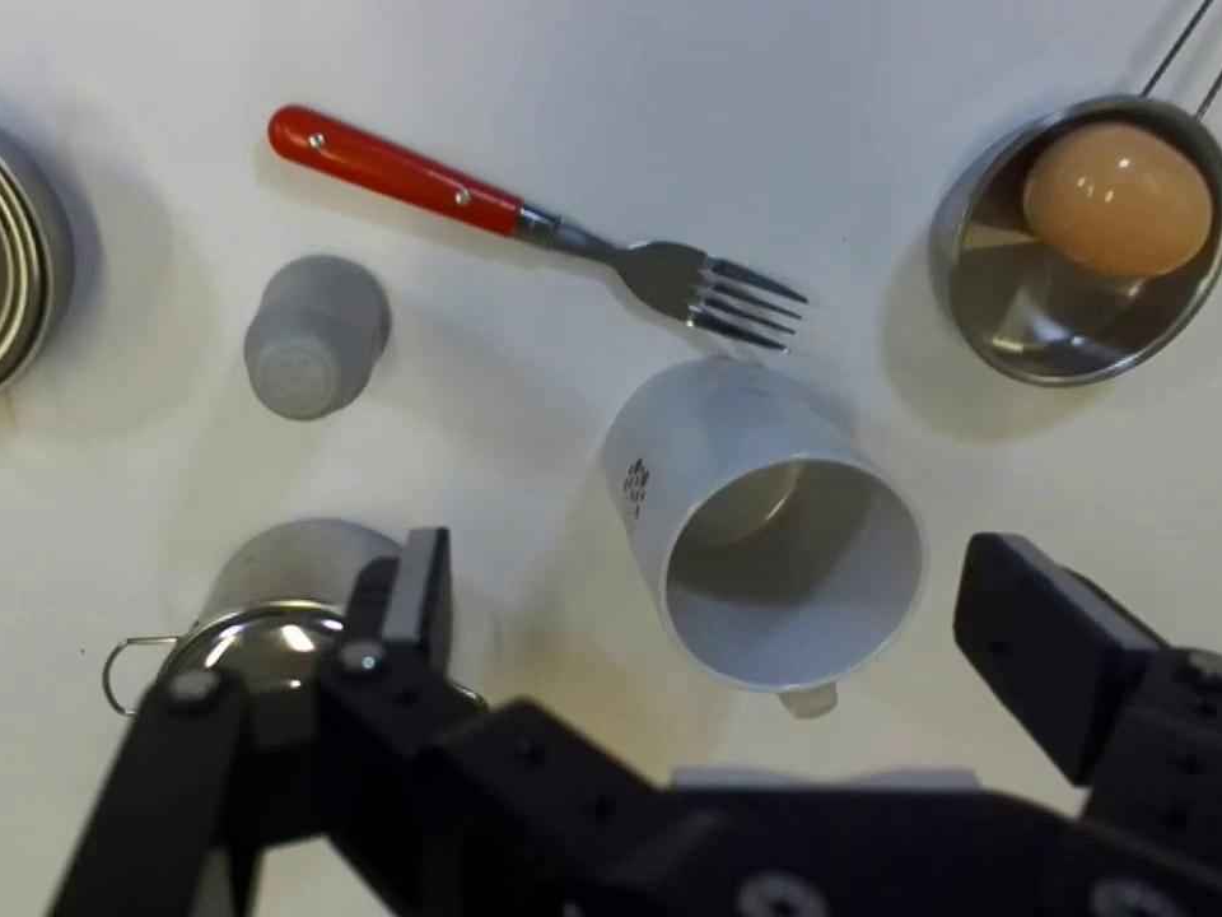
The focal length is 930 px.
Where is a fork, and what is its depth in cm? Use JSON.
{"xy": [535, 226], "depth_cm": 32.0}
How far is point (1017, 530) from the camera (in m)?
0.383
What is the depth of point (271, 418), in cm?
35.0
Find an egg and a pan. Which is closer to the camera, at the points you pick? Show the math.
Egg: at (1116, 201), depth ≈ 29.3 cm
Pan: at (1048, 331), depth ≈ 33.5 cm
Comparison: 29.3 < 33.5
Closer to the camera: egg
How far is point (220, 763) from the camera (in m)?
0.094
